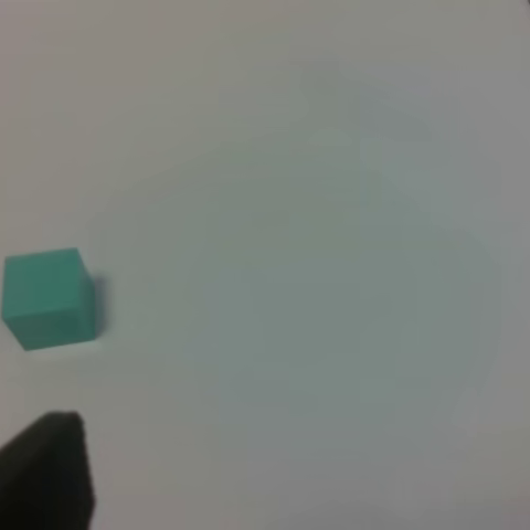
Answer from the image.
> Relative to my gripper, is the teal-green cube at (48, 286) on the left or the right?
From what I can see, left.
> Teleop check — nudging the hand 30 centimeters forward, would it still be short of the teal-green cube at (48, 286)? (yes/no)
no
